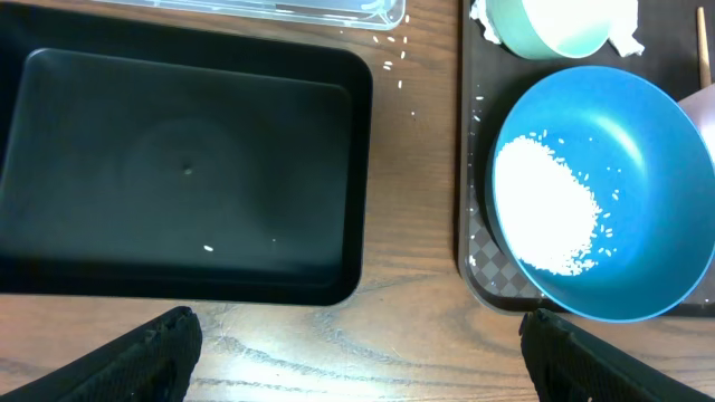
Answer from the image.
If the mint-green bowl at (566, 21) gets towed away from the middle of the image, which side goes first, left or right?
right
Is the mint-green bowl at (566, 21)'s pixel x-coordinate less than half the image width?
no
